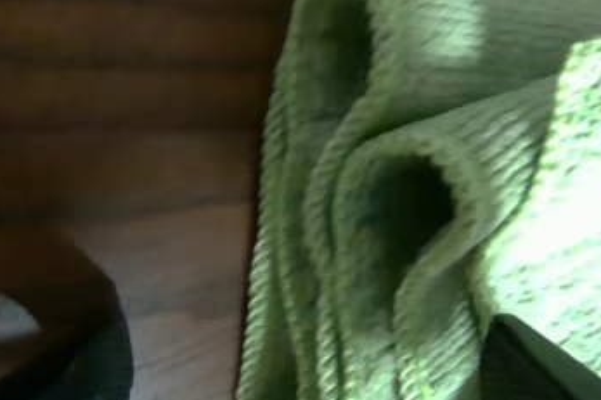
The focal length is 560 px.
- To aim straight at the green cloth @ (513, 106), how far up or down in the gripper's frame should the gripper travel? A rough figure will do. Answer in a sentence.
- According to the wrist camera, the green cloth sits relative to the claw's center line at 4 cm up.
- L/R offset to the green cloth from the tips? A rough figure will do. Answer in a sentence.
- The lateral shift required before the jaws line up with the green cloth is 4 cm to the right.
